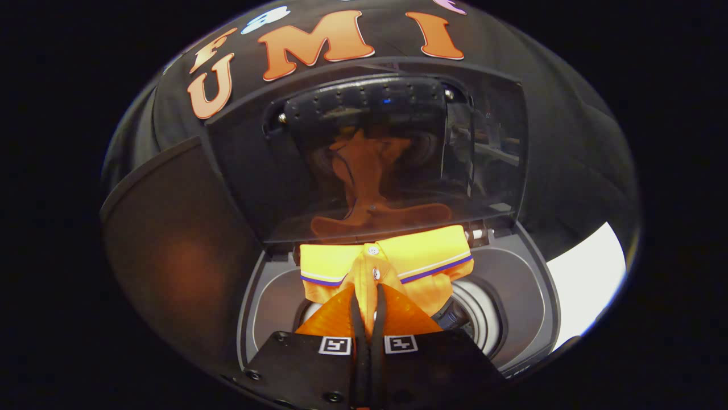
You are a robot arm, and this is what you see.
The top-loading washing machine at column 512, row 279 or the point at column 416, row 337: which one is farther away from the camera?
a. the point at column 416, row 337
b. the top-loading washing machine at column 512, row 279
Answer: b.
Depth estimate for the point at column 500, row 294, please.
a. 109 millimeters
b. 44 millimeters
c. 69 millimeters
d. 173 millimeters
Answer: d.
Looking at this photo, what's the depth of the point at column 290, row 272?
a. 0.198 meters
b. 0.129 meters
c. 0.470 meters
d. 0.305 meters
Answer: a.
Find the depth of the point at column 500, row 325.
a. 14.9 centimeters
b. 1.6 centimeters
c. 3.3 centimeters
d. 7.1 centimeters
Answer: a.
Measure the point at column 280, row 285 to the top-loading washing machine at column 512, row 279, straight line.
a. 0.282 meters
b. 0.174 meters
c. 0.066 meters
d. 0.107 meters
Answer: a.
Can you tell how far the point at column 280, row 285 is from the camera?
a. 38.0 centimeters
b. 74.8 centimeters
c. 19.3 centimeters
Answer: c.
